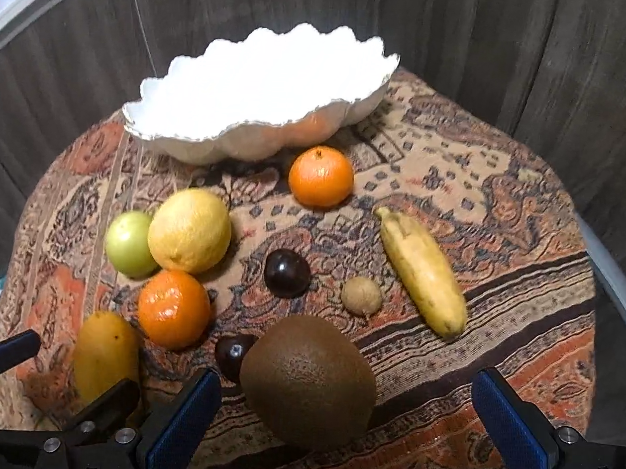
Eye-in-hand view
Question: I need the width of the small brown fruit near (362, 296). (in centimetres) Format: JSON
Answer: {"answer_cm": 2.3}

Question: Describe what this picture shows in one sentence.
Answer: A robot gripper is held over a patterned tablecloth scattered with assorted fruit, with an empty white scalloped bowl at the back.

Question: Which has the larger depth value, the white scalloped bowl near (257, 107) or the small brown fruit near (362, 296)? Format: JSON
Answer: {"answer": "white scalloped bowl"}

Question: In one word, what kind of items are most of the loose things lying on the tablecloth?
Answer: Fruit

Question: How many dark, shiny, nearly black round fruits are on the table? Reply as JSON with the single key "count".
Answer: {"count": 2}

